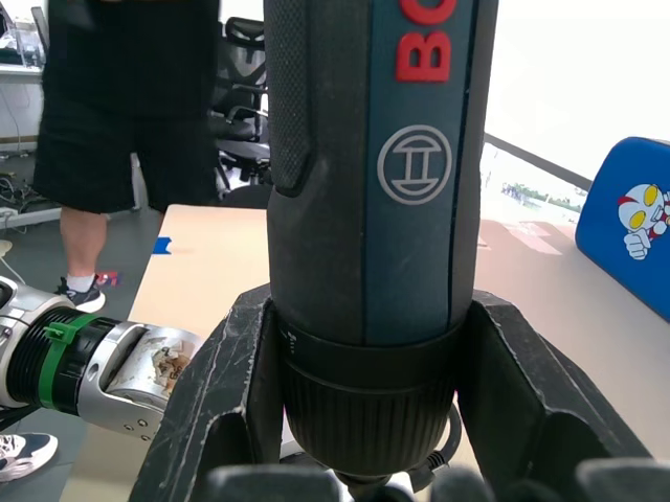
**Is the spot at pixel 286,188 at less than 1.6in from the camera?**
no

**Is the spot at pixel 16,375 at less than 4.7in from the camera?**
no

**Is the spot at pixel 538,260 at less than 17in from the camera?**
no

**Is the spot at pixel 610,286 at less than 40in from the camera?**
yes

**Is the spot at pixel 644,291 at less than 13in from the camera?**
no

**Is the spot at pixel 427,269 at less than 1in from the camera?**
no

